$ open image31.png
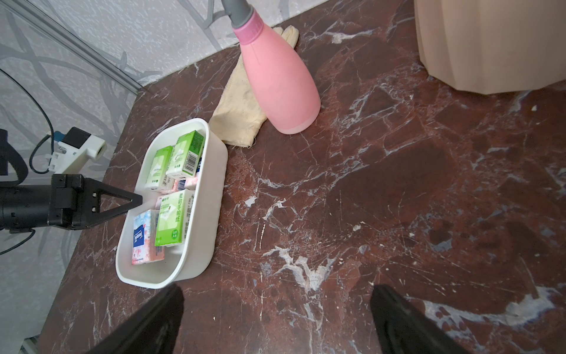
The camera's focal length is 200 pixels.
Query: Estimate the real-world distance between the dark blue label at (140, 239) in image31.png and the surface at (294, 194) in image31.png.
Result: about 24.9 centimeters
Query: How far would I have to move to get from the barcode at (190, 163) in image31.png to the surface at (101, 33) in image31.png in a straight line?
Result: about 54.8 centimeters
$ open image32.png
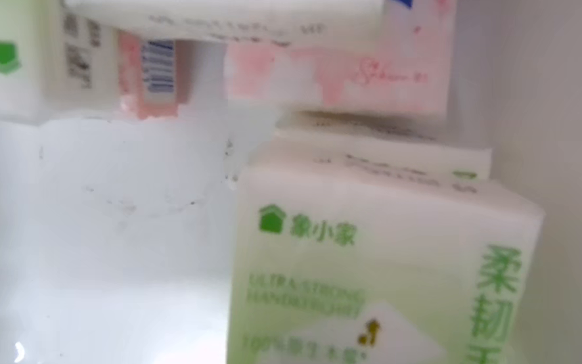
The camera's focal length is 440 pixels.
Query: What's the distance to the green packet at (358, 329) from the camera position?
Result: about 7.5 centimeters
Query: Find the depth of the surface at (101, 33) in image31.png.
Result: about 55.4 centimeters
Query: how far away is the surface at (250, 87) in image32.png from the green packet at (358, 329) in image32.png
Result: about 5.4 centimeters
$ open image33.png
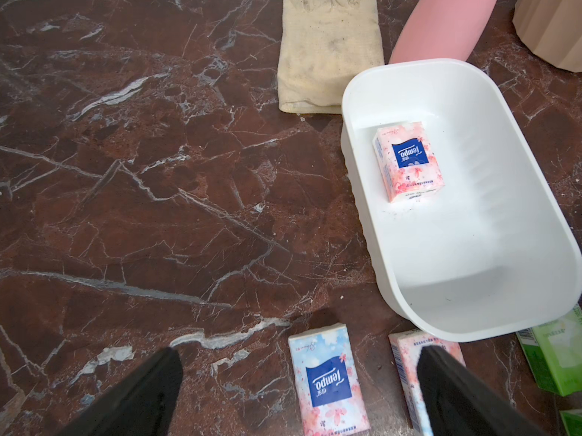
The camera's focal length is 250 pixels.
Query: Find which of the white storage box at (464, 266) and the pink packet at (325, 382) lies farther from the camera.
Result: the white storage box
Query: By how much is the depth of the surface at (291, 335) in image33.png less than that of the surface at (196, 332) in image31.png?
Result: 4.1 centimeters
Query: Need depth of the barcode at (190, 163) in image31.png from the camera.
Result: about 32.5 centimeters
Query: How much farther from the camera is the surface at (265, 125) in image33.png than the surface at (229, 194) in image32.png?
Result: 17.3 centimeters
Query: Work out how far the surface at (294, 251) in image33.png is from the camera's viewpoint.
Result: about 26.1 centimeters
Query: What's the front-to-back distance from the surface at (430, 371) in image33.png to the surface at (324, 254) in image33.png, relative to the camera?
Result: about 17.5 centimeters
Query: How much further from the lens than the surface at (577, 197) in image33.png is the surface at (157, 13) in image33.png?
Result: about 7.4 centimeters
